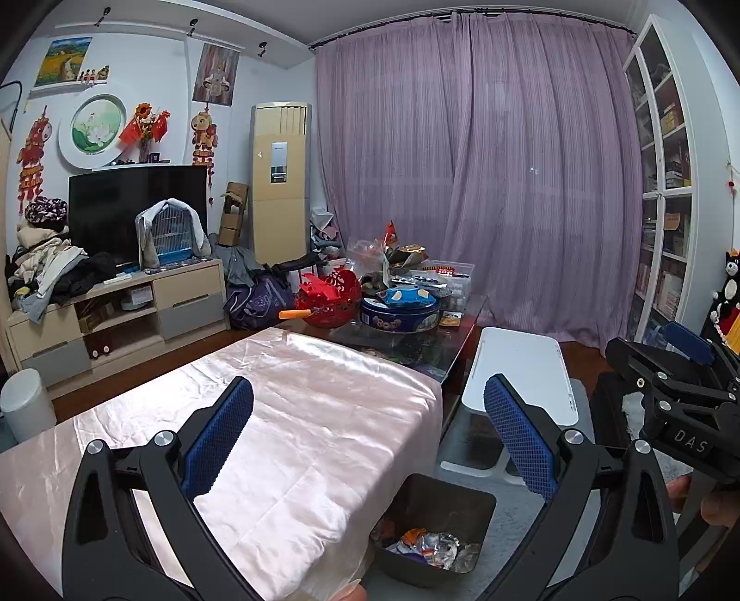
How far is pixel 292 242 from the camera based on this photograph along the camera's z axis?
211.7 centimetres

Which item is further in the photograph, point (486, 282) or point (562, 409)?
point (486, 282)

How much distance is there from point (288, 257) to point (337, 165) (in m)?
0.86

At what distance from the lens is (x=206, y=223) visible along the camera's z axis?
182.1 cm

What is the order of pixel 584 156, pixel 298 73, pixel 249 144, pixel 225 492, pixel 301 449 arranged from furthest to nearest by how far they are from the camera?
pixel 298 73 > pixel 249 144 > pixel 584 156 > pixel 301 449 > pixel 225 492

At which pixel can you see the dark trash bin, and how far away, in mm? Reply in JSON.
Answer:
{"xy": [481, 499], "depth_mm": 420}

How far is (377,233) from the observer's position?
216.1 cm

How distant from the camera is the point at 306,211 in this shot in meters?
2.13

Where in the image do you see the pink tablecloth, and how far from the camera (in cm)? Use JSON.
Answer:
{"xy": [296, 416], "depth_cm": 45.8}

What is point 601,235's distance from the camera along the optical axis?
1.32m

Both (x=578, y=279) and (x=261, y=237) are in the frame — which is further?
(x=261, y=237)

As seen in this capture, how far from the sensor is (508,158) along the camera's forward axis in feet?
4.93

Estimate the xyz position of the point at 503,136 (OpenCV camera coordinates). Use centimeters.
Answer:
(85.8, -104.1, 147.5)

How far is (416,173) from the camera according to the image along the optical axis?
6.142ft

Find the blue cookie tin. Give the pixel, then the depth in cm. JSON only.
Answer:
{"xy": [400, 315], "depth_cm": 79.9}

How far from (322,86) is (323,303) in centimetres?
229.1

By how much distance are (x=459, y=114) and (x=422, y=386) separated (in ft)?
5.96

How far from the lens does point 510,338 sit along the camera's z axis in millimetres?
1044

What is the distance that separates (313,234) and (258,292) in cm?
72.5

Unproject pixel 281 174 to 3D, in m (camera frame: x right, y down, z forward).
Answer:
(-0.672, -0.940, 1.948)
